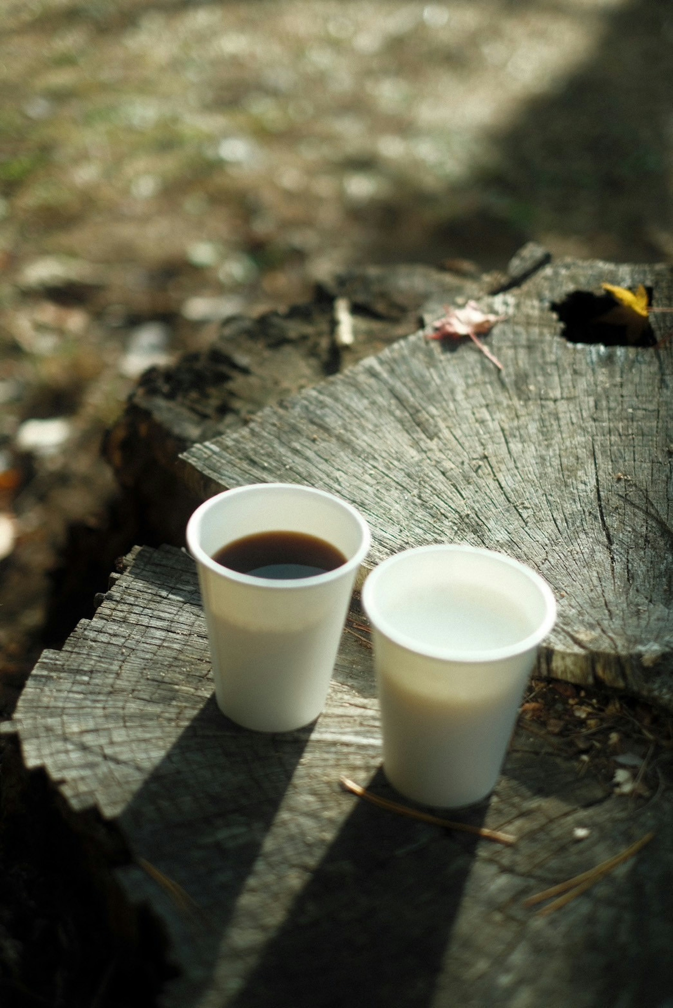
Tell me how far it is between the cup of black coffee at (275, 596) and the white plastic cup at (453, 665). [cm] 7.0 centimetres
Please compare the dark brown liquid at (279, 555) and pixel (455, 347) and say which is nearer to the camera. the dark brown liquid at (279, 555)
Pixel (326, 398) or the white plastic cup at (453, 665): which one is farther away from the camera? pixel (326, 398)
